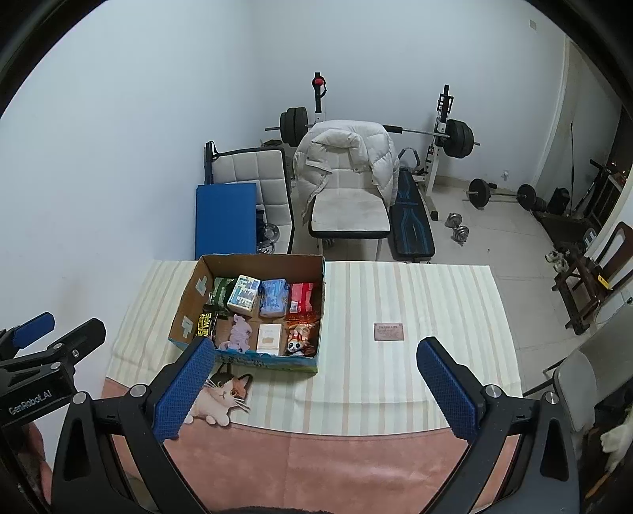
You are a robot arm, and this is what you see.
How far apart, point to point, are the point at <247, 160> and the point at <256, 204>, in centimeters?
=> 23.2
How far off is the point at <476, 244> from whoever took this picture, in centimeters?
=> 163.3
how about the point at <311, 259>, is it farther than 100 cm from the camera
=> no
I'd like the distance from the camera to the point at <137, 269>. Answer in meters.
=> 0.662
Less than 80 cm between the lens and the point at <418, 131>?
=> no
